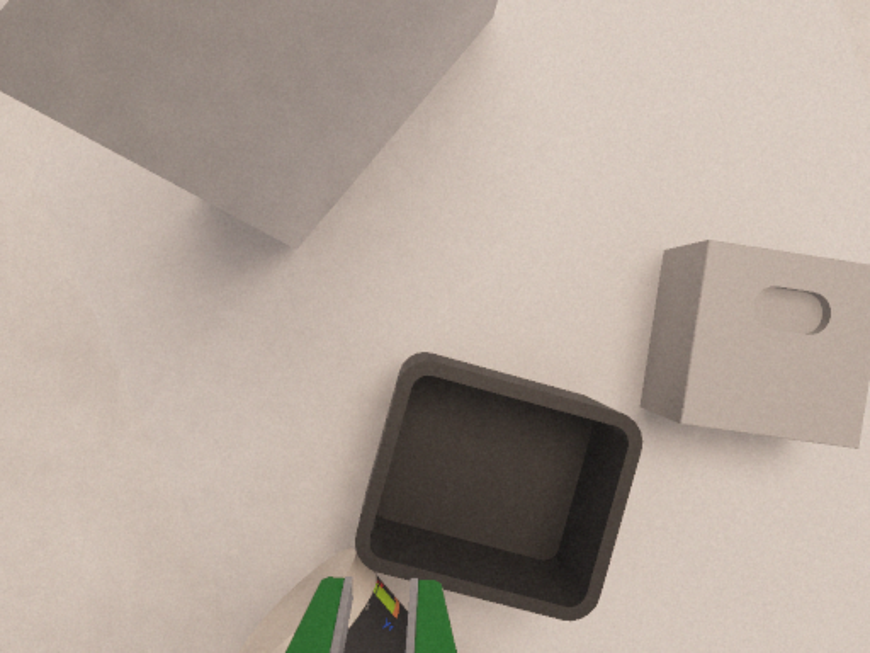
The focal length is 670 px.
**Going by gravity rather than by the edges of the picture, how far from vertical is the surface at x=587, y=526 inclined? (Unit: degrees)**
0

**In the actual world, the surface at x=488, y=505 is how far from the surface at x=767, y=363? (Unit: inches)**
5.8

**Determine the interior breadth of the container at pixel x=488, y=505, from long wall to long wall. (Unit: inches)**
3.1

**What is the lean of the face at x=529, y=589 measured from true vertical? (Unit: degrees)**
1

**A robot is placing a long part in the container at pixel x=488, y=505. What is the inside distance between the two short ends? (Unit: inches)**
3.8

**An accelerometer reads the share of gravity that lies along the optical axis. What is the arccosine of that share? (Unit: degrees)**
3

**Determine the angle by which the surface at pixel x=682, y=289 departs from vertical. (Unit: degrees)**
0

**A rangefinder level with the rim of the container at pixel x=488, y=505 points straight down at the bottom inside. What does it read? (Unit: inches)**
2.1

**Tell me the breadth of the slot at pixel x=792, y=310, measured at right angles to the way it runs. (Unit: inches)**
0.7

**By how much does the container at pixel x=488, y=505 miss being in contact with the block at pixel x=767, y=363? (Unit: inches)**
0.8

